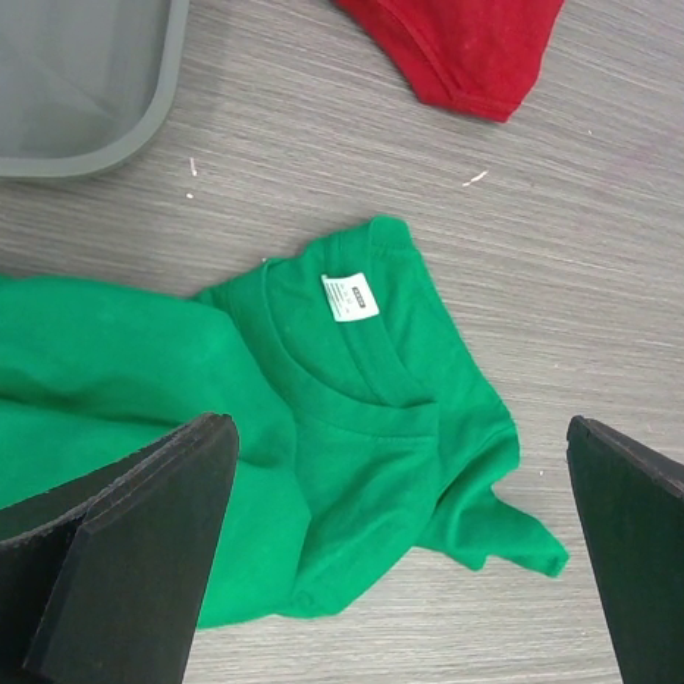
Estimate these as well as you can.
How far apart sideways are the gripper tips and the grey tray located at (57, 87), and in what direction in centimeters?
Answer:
19 centimetres to the left
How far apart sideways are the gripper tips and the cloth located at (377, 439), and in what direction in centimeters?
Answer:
2 centimetres to the left
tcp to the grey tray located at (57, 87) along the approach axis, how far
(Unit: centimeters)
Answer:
23 centimetres
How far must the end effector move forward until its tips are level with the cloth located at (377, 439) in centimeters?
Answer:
10 centimetres
